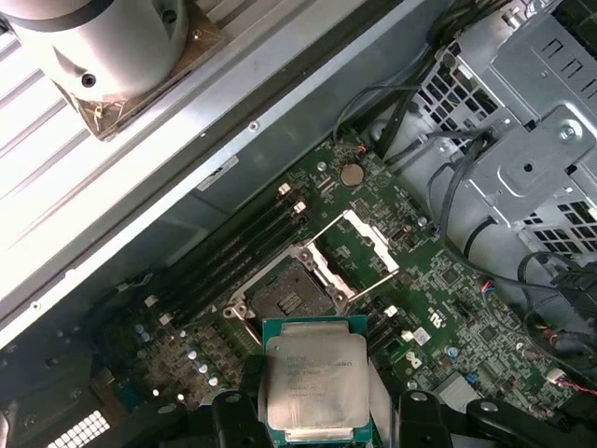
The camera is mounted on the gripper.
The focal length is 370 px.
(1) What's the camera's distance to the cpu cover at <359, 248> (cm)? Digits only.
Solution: 32.4
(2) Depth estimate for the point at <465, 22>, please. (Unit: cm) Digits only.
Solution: 25.8
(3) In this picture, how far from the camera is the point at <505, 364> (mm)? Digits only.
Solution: 314
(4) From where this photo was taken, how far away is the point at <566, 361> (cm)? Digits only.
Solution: 31.0
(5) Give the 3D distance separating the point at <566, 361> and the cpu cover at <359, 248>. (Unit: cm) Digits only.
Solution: 19.9
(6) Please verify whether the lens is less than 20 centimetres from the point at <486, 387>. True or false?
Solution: false
